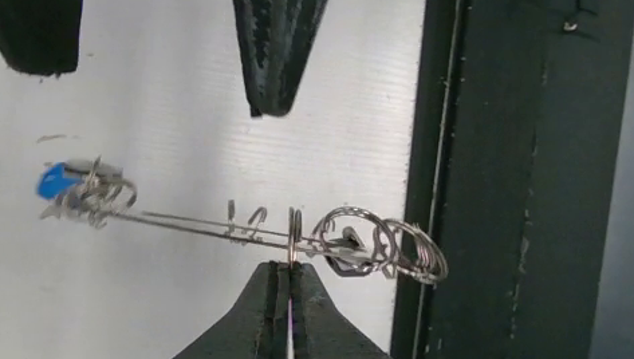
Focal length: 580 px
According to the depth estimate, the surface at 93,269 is 36.1 centimetres from the camera.
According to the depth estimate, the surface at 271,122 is 38.2 centimetres from the camera.
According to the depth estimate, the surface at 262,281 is 12.3 centimetres from the camera.
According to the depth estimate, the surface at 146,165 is 36.7 centimetres from the camera.
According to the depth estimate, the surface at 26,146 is 35.3 centimetres from the camera.
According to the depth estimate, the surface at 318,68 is 38.8 centimetres from the camera.
